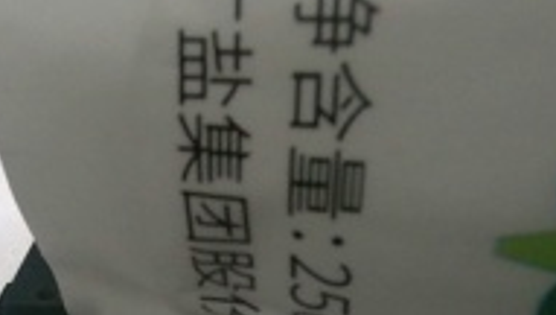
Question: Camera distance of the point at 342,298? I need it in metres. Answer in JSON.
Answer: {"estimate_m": 0.062}

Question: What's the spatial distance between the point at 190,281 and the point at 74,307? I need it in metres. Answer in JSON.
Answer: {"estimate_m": 0.018}

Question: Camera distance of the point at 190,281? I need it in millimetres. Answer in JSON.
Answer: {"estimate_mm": 65}

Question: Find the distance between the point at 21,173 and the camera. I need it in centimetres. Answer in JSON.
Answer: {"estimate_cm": 6.4}

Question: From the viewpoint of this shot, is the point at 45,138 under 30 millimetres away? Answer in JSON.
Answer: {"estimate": false}

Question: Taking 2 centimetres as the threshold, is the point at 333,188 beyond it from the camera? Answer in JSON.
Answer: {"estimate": true}

